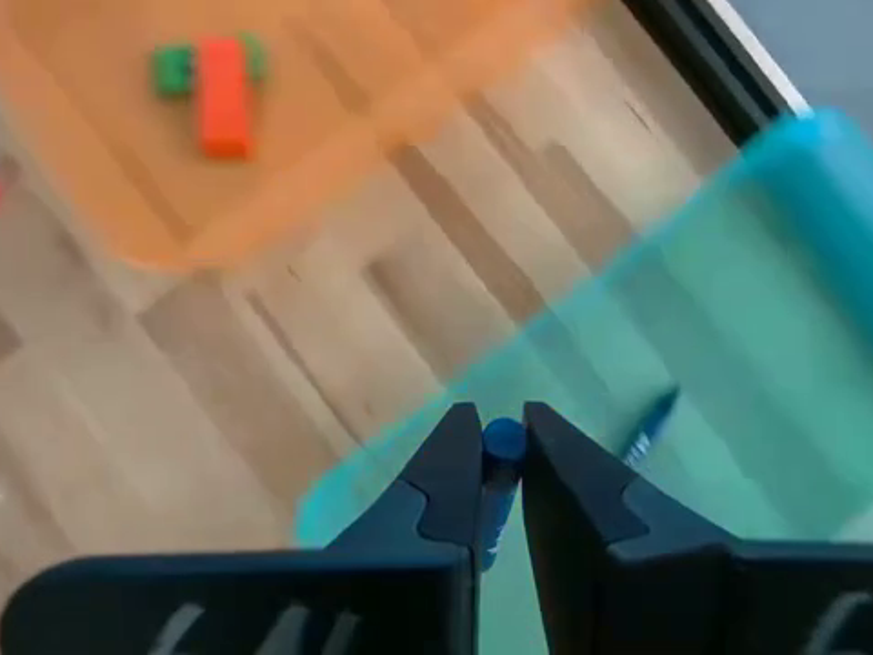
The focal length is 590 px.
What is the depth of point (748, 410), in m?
0.280
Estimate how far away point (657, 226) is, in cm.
28.3
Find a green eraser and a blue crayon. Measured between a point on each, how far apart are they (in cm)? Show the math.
Green eraser: pixel (173, 55), depth ≈ 26.1 cm
Blue crayon: pixel (504, 435), depth ≈ 9.8 cm
Gap across the image ≈ 19.3 cm
Depth gap = 26.1 − 9.8 = 16.3 cm
Straight-line distance = √(gap across the image² + depth gap²) = √(19.3² + 16.3²) = 25.3 cm
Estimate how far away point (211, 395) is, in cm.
26.2
